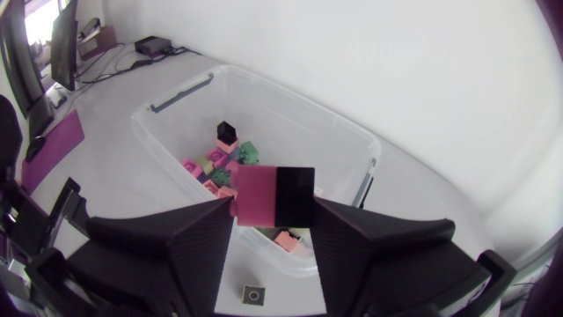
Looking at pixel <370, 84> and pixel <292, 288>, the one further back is pixel <370, 84>.
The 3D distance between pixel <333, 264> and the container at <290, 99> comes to 23.8cm.
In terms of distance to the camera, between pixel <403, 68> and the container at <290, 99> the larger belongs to pixel <403, 68>.
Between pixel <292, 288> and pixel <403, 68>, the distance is 50.9cm.
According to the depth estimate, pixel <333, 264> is 6.6cm from the camera.
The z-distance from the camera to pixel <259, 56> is 61.6cm.
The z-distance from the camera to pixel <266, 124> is 33.1cm.
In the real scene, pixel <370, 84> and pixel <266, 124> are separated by 32.1cm, point to point.
